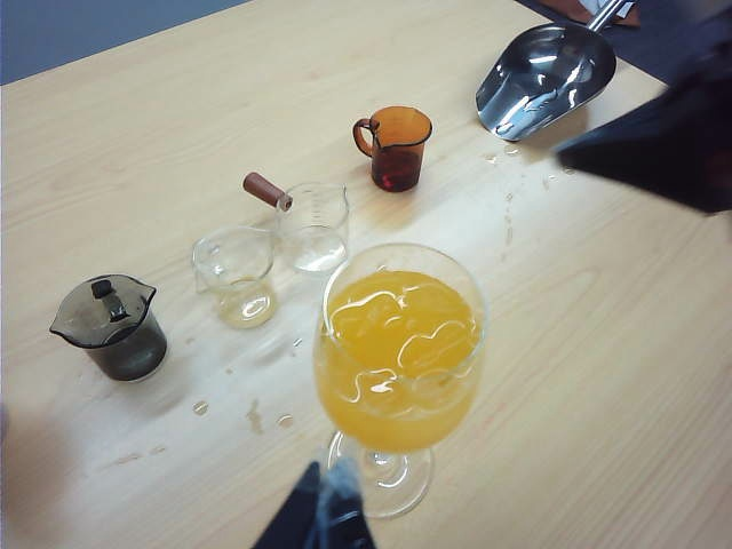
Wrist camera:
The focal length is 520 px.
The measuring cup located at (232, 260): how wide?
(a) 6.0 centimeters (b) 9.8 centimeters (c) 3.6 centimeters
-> a
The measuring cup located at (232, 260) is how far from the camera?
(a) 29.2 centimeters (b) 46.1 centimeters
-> b
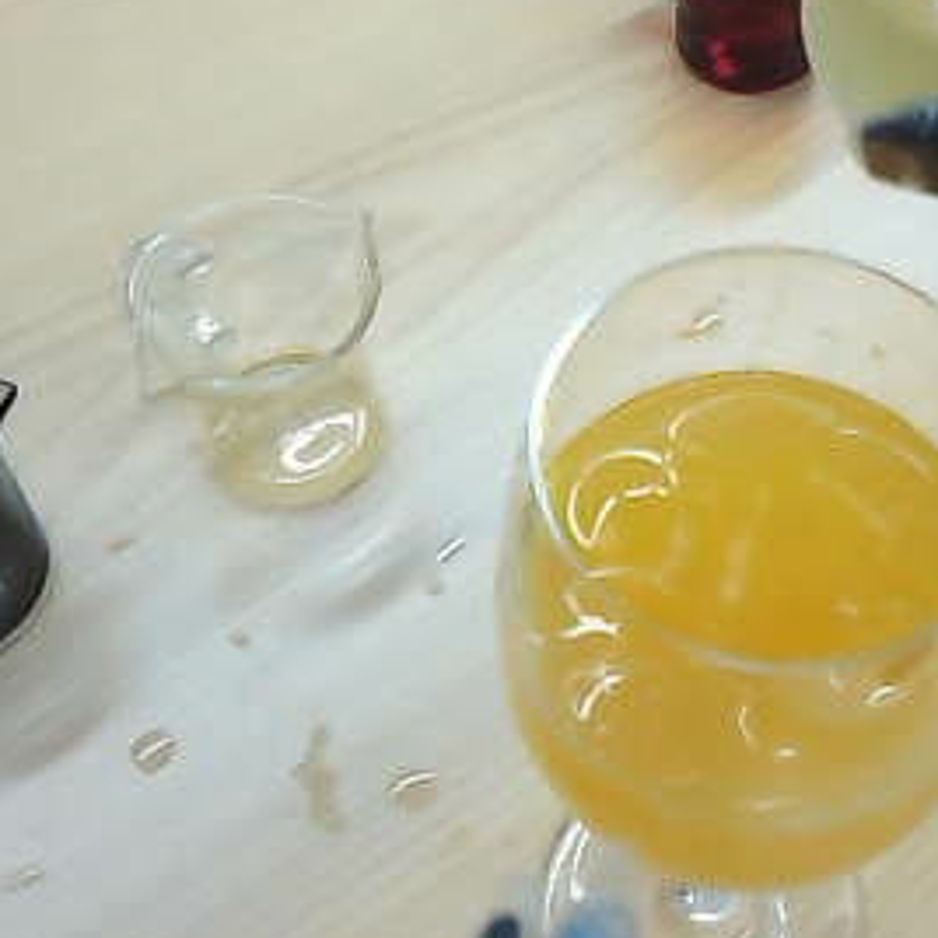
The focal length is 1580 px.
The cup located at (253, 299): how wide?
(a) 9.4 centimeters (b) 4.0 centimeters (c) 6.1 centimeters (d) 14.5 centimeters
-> c
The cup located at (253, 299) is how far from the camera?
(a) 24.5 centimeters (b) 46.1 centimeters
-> b
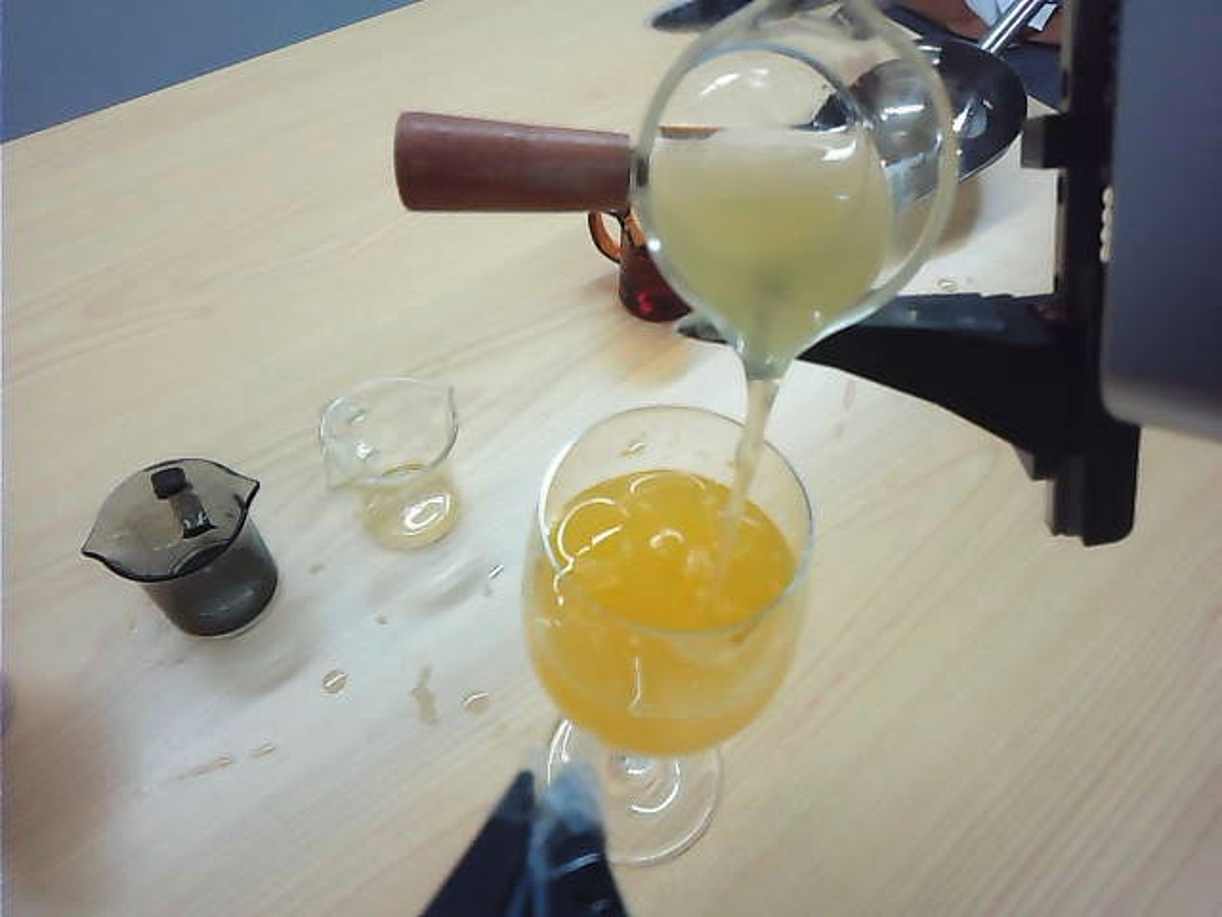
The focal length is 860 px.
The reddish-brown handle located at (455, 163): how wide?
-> 1.6 centimeters
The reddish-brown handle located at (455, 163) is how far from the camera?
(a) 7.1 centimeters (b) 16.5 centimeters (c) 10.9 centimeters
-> b
